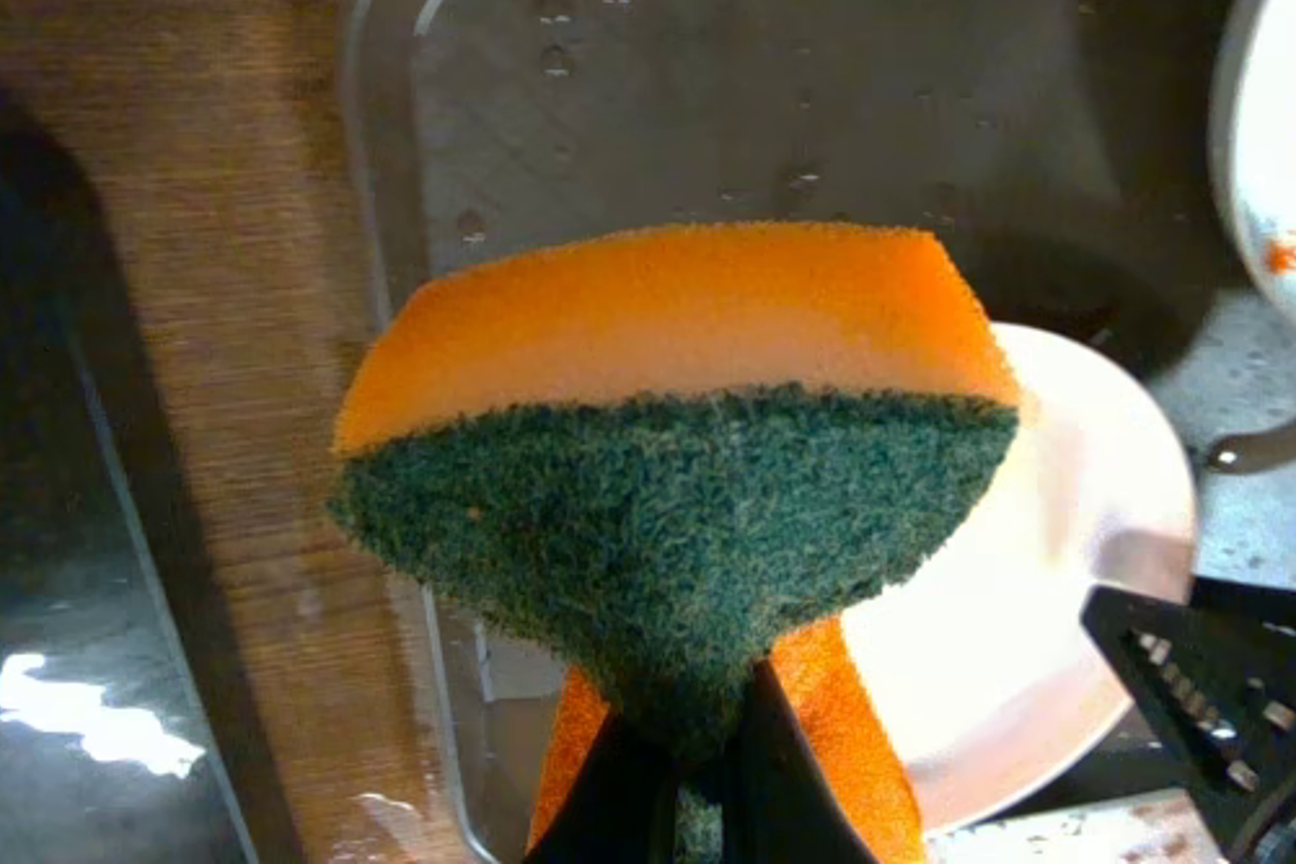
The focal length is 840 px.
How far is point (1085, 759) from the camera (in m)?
0.322
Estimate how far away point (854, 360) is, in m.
0.067
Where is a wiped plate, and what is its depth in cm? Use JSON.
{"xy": [997, 691], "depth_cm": 29.6}
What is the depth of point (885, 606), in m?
0.276
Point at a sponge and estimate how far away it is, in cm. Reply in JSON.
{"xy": [681, 415], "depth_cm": 6.5}
